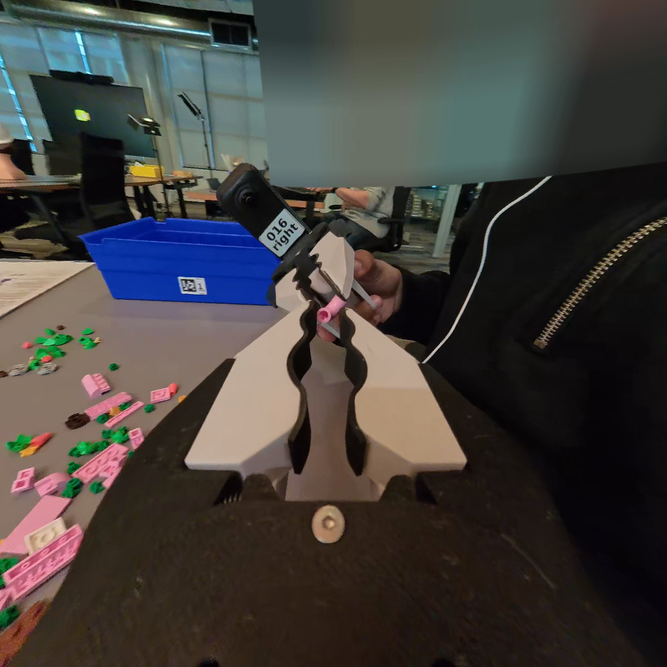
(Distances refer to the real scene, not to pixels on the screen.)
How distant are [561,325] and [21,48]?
835.6 centimetres

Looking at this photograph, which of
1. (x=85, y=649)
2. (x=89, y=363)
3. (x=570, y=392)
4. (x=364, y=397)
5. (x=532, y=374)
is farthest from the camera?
(x=89, y=363)

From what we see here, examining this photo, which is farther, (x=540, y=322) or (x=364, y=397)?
(x=540, y=322)

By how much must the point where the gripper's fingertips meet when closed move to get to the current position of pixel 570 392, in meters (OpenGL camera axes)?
(0.153, -0.052, -0.028)

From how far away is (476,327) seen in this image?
0.798 ft

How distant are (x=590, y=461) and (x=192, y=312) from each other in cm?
48.7

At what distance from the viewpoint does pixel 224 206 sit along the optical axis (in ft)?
0.801

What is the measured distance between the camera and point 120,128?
4.467m

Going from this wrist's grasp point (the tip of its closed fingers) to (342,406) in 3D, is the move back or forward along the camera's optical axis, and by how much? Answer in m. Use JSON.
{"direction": "forward", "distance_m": 0.142}

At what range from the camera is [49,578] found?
6.23 inches

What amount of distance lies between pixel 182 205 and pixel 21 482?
4958 millimetres

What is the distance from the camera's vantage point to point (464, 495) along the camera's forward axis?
0.058m

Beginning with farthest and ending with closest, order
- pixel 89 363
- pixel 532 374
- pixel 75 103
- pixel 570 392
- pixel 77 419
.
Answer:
pixel 75 103
pixel 89 363
pixel 77 419
pixel 532 374
pixel 570 392

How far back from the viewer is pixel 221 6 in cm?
376.4

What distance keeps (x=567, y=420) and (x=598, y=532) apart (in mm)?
60

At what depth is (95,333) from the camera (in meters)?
0.377

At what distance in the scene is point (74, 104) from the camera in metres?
4.288

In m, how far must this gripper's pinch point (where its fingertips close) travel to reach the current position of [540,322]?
0.153

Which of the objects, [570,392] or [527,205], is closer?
[570,392]

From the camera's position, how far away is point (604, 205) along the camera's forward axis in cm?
17.7

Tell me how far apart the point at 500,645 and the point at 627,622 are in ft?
0.613

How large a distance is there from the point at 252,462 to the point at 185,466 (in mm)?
15

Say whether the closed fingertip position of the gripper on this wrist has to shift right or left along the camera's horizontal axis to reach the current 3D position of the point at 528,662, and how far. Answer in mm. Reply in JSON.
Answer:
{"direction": "right", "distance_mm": 26}

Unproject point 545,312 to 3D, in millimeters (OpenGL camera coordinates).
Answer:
(148, 15, -195)

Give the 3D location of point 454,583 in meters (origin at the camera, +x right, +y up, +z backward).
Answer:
(0.019, -0.039, -0.043)

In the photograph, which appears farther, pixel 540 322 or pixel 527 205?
pixel 527 205

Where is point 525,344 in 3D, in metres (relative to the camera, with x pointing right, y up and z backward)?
(0.140, -0.008, -0.205)
